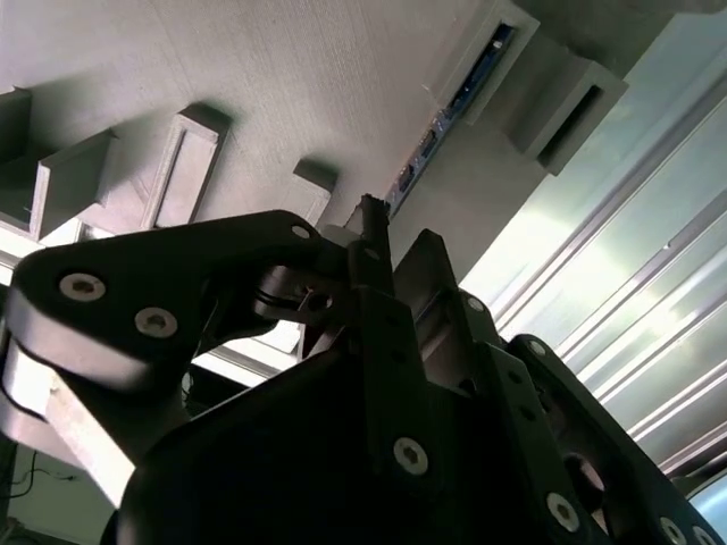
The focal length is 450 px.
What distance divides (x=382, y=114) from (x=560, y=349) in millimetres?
154

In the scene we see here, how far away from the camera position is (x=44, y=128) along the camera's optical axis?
0.181 meters

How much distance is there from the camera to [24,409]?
79mm

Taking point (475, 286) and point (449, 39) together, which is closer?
point (449, 39)

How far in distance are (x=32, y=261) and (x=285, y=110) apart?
11.8 cm

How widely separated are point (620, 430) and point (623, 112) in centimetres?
12.7

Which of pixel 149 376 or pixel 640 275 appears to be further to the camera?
pixel 640 275

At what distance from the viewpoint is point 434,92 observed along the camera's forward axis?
0.153 m

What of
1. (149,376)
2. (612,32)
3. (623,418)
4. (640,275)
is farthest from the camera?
(623,418)

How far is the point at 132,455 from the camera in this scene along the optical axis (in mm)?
64

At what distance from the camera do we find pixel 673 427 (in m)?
0.262

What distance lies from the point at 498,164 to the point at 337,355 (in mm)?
123

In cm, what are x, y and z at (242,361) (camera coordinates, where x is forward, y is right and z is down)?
(25.4, -6.8, 5.2)

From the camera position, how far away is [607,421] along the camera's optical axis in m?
0.103

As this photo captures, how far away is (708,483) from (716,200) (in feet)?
0.502

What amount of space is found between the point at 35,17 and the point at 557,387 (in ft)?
0.684

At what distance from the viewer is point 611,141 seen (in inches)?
7.01

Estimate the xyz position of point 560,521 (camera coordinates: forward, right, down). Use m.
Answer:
(0.065, 0.029, 0.037)

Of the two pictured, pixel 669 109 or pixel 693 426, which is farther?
pixel 693 426

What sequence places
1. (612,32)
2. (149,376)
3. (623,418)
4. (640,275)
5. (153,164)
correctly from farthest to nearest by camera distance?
1. (623,418)
2. (640,275)
3. (153,164)
4. (612,32)
5. (149,376)

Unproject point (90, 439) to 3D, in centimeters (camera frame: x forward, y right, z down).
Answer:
(6.8, -4.2, 2.6)

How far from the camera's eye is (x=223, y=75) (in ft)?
0.544

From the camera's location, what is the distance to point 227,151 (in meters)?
0.181
